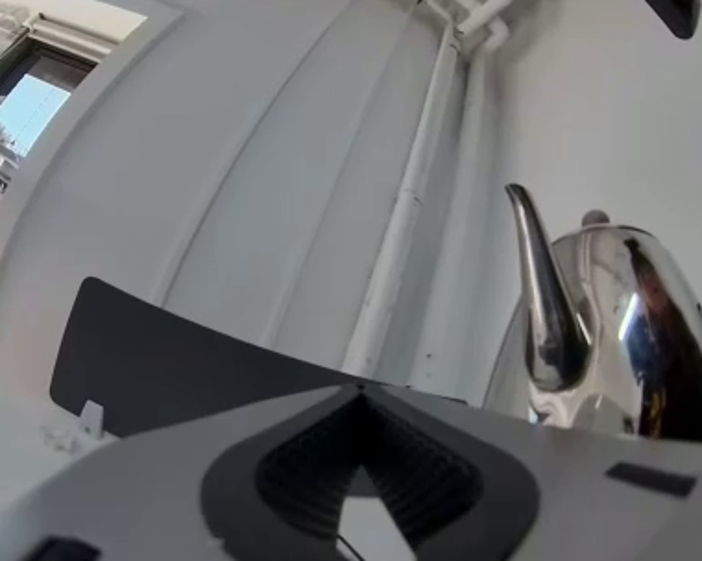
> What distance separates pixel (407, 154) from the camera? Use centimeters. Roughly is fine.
96
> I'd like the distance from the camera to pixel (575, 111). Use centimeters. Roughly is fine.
81
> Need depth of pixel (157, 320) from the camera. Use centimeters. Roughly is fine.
41
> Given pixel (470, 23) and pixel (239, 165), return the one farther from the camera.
pixel (470, 23)
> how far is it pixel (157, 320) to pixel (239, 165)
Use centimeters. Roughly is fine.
51
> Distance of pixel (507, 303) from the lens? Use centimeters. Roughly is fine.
92
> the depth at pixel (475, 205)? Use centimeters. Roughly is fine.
109
